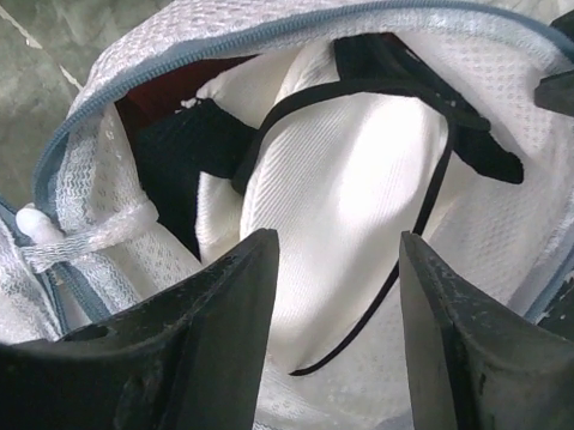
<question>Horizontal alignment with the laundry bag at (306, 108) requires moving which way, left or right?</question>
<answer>Left</answer>
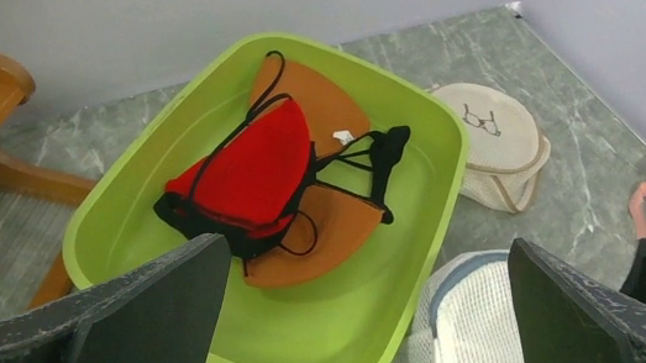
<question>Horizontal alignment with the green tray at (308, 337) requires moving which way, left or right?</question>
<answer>Left</answer>
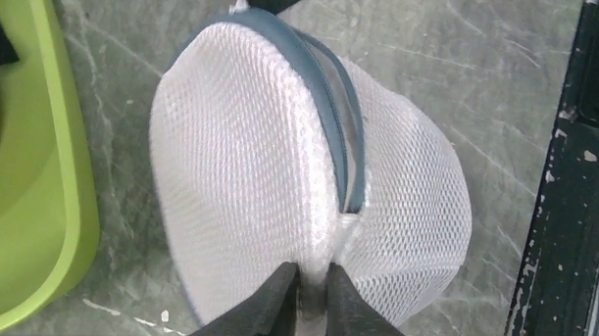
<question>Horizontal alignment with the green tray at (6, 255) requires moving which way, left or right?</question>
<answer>Left</answer>
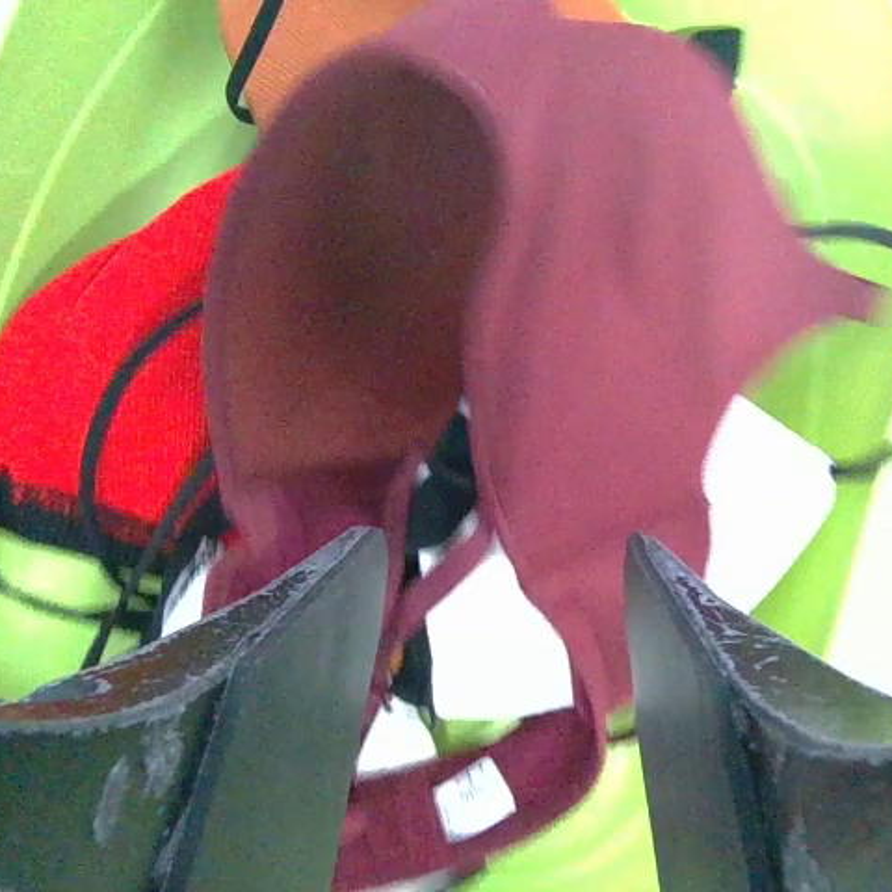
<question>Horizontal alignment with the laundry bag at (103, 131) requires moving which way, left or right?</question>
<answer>Left</answer>
